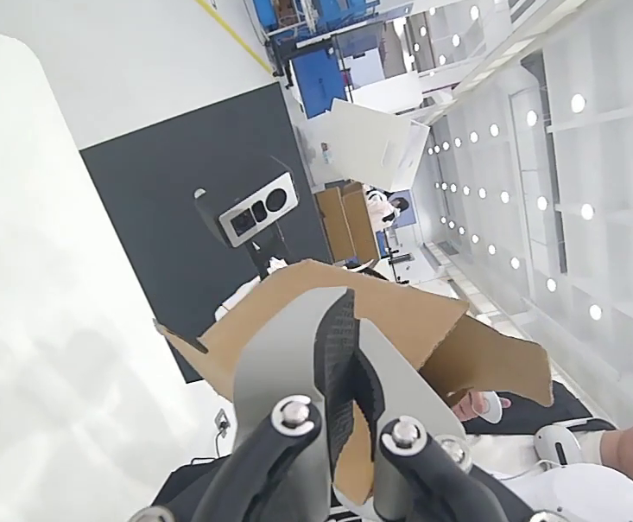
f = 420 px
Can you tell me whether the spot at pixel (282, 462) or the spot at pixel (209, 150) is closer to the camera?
the spot at pixel (282, 462)

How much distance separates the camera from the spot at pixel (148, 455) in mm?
538 millimeters

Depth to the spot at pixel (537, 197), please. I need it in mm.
6641 millimeters

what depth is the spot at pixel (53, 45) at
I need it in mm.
1735 millimeters

